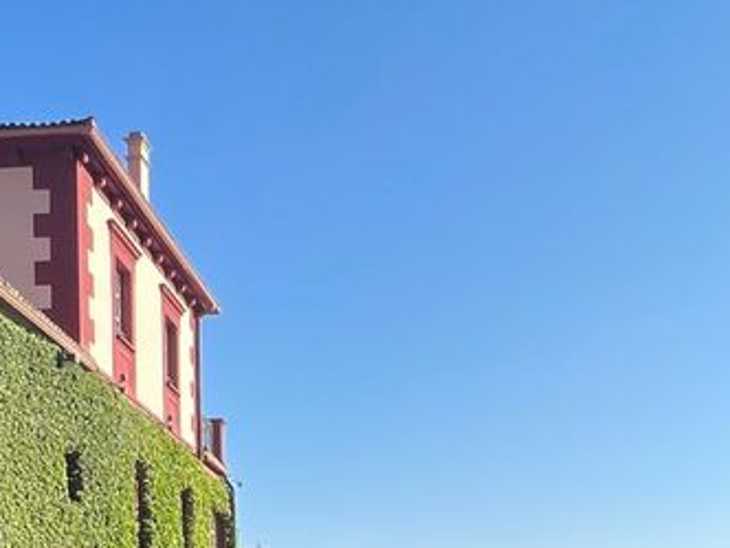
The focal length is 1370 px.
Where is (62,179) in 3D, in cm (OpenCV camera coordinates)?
(-462, -144, 2109)

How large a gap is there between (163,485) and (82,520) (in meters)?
5.25

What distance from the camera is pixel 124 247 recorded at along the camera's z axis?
936 inches

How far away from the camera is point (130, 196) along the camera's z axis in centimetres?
2330

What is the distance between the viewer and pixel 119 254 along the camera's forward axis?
2355 centimetres

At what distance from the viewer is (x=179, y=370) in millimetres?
28292

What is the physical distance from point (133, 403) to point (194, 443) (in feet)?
22.2

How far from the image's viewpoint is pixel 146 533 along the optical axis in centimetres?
2335

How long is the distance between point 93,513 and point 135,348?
4.94 metres

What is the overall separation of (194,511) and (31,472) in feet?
33.5

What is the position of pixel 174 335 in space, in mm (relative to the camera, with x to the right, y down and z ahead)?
(-3899, 1265, 28047)

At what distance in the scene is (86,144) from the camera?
21182 millimetres

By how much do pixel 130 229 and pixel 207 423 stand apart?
8.27 metres

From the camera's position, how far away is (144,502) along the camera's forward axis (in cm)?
2341

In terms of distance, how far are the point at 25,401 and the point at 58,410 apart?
4.35ft

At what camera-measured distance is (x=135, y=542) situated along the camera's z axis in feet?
73.9

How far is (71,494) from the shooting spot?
1931 centimetres

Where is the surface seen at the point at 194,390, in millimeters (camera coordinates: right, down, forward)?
(-3724, 2547, 29820)
